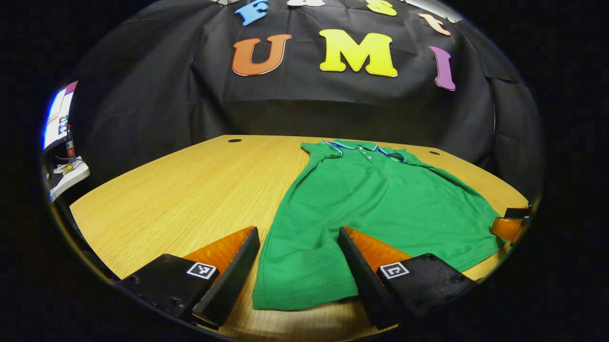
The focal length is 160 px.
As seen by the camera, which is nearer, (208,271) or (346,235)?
(208,271)

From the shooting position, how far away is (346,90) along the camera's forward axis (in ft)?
1.740

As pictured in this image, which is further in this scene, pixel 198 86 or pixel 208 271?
pixel 198 86

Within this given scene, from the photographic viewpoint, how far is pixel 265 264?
4.12 inches

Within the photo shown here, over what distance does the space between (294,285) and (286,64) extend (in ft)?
2.521

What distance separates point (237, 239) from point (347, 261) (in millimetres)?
94

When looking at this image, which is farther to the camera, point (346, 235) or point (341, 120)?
point (341, 120)

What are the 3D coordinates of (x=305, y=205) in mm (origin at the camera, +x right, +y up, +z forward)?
(3, -45, 187)

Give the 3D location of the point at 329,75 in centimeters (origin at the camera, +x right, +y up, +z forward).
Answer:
(11.2, 47.2, 50.9)

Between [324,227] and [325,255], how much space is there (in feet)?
0.138

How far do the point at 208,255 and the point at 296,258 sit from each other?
0.072m

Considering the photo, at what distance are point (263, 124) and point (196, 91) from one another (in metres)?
0.448

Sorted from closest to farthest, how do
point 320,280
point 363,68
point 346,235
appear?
point 320,280 → point 346,235 → point 363,68

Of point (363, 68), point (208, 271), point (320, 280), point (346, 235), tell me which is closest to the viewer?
point (208, 271)

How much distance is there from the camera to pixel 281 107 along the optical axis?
58.1 cm

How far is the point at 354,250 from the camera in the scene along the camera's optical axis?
0.321ft

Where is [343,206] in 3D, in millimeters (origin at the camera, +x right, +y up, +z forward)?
(51, -48, 185)

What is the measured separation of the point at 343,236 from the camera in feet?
0.404

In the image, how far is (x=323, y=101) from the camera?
0.555 m

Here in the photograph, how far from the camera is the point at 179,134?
54.9 cm

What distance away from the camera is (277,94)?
22.01 inches

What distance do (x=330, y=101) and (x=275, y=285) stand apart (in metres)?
0.648

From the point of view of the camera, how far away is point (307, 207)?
18.4 centimetres
